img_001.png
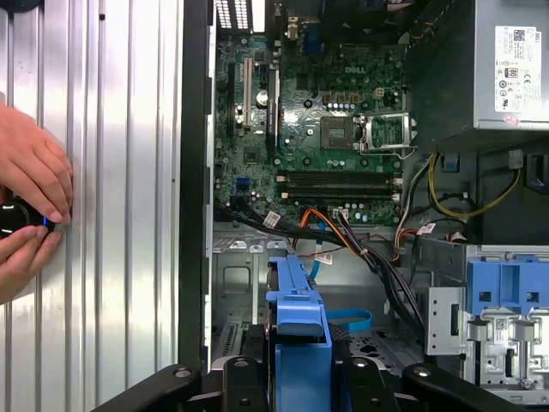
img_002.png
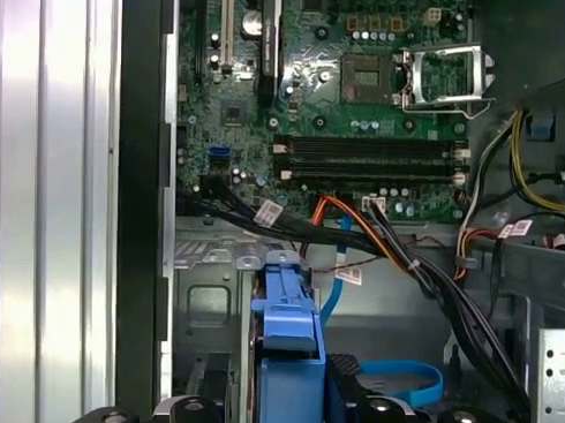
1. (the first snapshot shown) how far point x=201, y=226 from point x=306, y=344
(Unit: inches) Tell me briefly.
6.8 in or so.
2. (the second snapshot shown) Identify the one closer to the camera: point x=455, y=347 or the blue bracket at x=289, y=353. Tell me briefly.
The blue bracket at x=289, y=353, it seems.
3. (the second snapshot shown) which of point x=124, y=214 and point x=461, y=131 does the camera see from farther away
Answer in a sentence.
Point x=461, y=131 sits farther back.
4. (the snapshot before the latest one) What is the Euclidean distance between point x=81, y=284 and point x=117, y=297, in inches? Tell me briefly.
About 2.0 in apart.
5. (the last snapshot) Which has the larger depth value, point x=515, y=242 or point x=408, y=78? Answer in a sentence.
Point x=408, y=78 lies farther out.
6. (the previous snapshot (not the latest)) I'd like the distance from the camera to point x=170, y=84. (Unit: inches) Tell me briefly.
18.0 in or so.
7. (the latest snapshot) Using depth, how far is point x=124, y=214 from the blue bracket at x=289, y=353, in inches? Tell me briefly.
About 4.4 in apart.
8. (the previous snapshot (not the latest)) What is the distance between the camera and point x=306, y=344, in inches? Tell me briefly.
Approximately 5.1 in.
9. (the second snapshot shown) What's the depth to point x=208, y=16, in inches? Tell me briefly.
Estimated at 14.3 in.
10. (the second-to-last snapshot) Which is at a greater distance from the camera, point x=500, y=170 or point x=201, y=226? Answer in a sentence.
It's point x=500, y=170.
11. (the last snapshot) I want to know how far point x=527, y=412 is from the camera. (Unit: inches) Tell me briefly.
Somewhere near 10.4 in.
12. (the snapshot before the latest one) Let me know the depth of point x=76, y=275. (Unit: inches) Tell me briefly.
Somewhere near 17.8 in.
